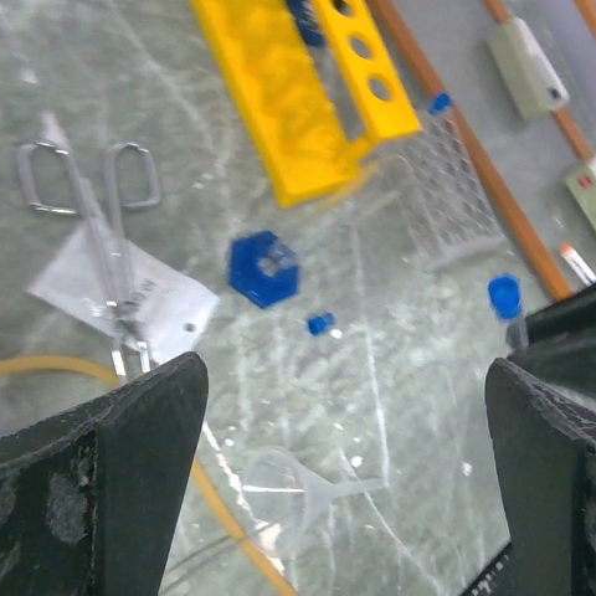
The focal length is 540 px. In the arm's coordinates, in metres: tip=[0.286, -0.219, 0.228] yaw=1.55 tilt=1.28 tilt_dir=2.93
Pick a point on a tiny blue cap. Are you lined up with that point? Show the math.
Tiny blue cap: at (319, 323)
Spot straight below the gripper: (161, 427)
Error right in the image ≈ 0.097 m
Error up in the image ≈ 0.080 m
Image right, in the arm's axes = (cos(yaw), sin(yaw)) = (cos(1.55), sin(1.55)) = (0.021, 1.000)
Image up, in the arm's axes = (-sin(yaw), cos(yaw)) = (-1.000, 0.021)
Move = error right × image right + error up × image up = 0.097 × (0.021, 1.000) + 0.080 × (-1.000, 0.021) = (-0.078, 0.099) m
New position = tip + move = (0.286, -0.219) + (-0.078, 0.099) = (0.208, -0.120) m
Length of the move = √((-0.078)² + 0.099²) = 0.126 m
Lined up (within 0.02 m)? 0.126 ≥ 0.02, so no
